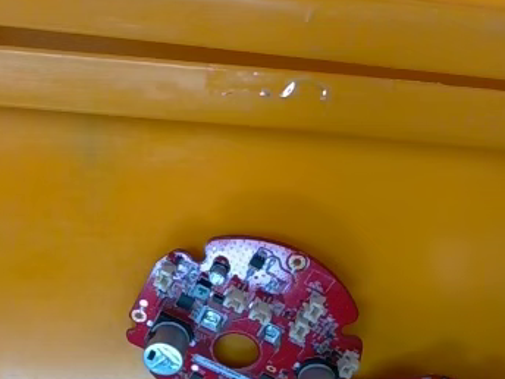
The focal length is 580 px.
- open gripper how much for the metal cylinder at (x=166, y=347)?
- ~0.6 in
